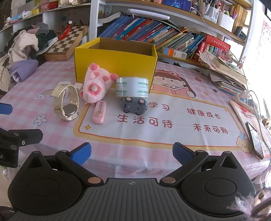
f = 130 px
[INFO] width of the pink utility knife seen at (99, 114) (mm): 26
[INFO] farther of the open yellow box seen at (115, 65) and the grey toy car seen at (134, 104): open yellow box
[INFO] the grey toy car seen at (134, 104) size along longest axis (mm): 62
